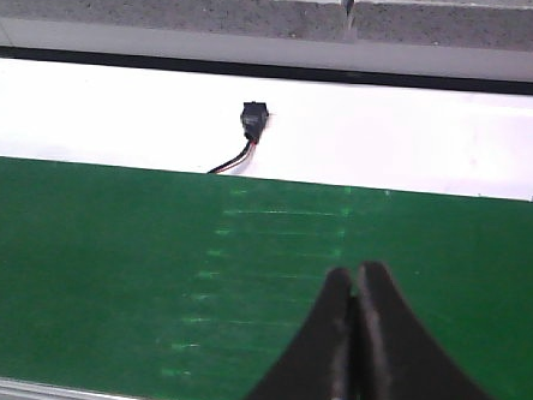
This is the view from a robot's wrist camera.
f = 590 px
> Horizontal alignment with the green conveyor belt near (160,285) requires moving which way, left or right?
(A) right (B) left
B
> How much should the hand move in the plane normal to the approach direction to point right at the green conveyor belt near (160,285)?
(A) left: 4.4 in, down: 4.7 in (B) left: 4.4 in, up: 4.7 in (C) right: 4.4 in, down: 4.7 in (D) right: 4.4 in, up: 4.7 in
A
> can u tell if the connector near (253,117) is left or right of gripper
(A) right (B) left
B
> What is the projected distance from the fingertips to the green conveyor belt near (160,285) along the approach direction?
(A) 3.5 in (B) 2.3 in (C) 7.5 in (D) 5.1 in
C
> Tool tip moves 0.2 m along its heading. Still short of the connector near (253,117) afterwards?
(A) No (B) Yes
B
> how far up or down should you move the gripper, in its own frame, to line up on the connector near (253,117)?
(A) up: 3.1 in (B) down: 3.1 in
B
